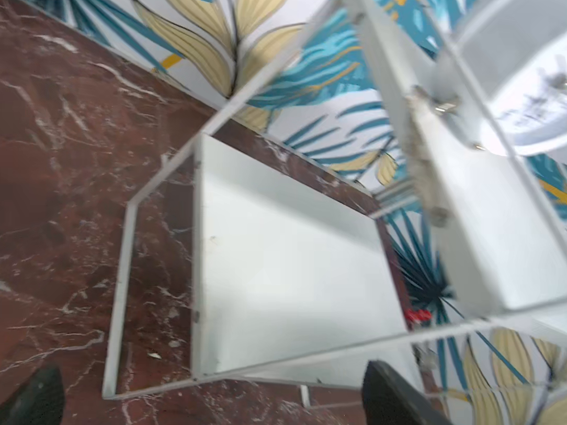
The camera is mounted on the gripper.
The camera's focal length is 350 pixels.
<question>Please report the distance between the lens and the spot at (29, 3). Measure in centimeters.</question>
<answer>Approximately 41.5cm.</answer>
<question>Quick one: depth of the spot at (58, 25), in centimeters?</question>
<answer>Approximately 43.7cm.</answer>
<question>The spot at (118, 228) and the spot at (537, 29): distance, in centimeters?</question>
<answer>Approximately 39.5cm.</answer>
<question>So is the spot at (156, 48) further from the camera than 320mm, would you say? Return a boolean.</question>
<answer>True</answer>
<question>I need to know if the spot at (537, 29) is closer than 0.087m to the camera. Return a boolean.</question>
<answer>False</answer>
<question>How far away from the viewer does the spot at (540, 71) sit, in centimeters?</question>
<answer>Approximately 17.7cm.</answer>
